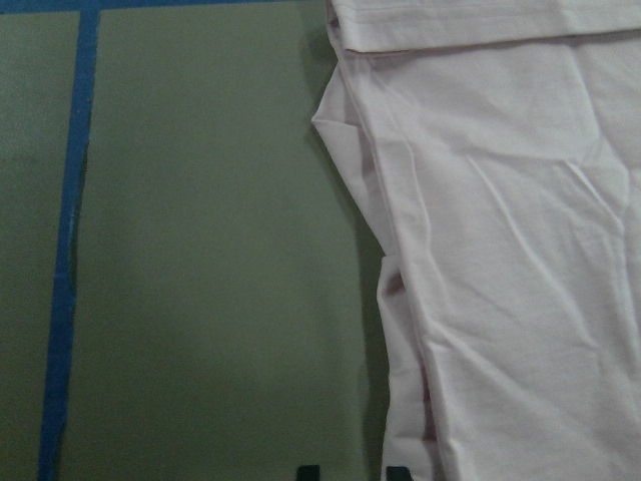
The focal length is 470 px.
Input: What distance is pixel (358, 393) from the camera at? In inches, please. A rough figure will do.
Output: 7 in
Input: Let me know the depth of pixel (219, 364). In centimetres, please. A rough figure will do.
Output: 19 cm
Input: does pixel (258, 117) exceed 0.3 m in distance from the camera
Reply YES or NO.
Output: NO
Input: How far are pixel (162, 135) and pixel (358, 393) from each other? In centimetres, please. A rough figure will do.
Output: 14 cm
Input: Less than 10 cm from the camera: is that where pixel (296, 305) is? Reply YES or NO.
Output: NO
